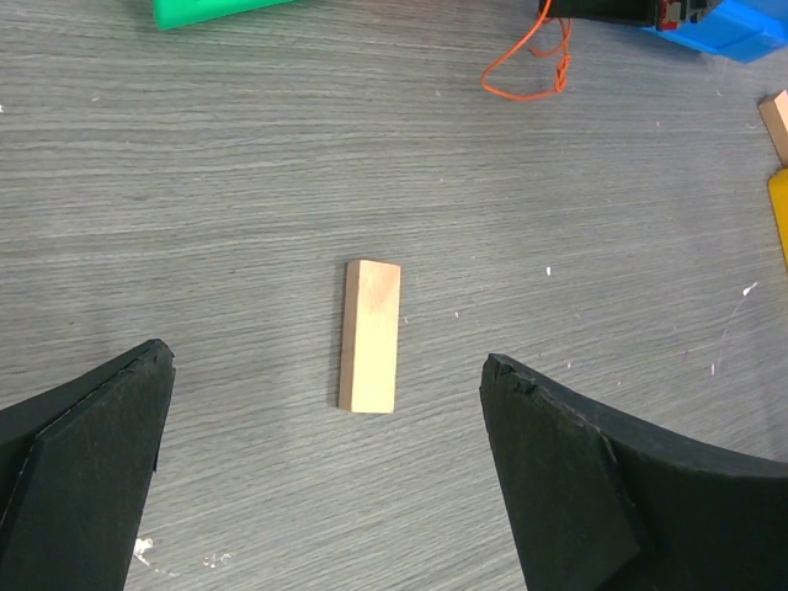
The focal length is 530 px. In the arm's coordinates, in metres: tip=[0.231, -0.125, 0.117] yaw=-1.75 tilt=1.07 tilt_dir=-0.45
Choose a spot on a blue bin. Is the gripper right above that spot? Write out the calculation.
Blue bin: pixel (751, 27)
Going straight down, the gripper lands at: (227, 365)
Offset right in the image ≈ 0.354 m
Offset up in the image ≈ 0.238 m
Image right, in the arm's axes = (cos(yaw), sin(yaw)) = (cos(-1.75), sin(-1.75)) = (-0.178, -0.984)
Image up, in the arm's axes = (-sin(yaw), cos(yaw)) = (0.984, -0.178)
Move = offset right × image right + offset up × image up = 0.354 × (-0.178, -0.984) + 0.238 × (0.984, -0.178) = (0.171, -0.391) m
Target = tip + move = (0.231, -0.125) + (0.171, -0.391) = (0.402, -0.516) m
Length of the move = √(0.171² + (-0.391)²) = 0.427 m
Lined up (within 0.02 m)? 0.427 ≥ 0.02, so no
